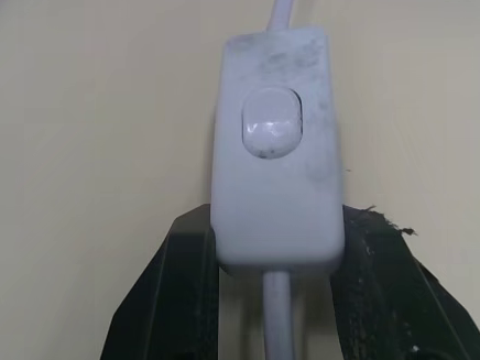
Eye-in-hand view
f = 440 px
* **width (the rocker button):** 1.2cm
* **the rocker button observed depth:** 8.4cm
